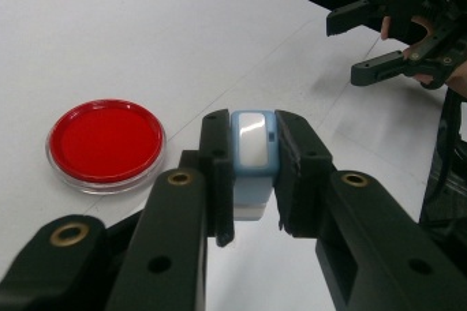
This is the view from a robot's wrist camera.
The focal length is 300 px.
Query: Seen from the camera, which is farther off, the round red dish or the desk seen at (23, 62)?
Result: The desk
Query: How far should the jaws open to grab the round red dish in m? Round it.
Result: Around 0.07m
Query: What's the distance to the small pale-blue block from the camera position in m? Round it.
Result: Around 0.10m
